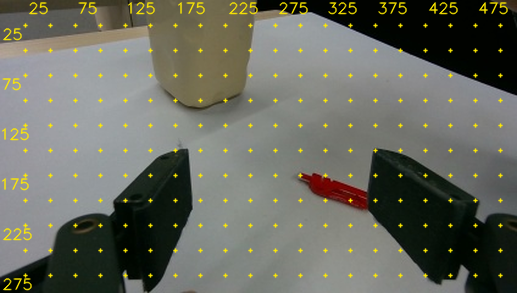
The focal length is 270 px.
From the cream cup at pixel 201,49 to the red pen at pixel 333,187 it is 16.2 centimeters.
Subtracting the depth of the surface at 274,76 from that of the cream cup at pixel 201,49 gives -13.8 centimeters.
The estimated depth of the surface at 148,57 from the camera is 35.5 centimeters.
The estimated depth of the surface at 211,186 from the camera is 21.1 centimeters.
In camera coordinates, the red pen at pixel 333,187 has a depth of 21.7 centimeters.
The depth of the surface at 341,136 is 28.6 centimeters.
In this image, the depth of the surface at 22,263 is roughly 14.8 centimeters.
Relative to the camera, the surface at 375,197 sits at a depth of 9.8 centimeters.
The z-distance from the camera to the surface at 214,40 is 23.0 centimeters.
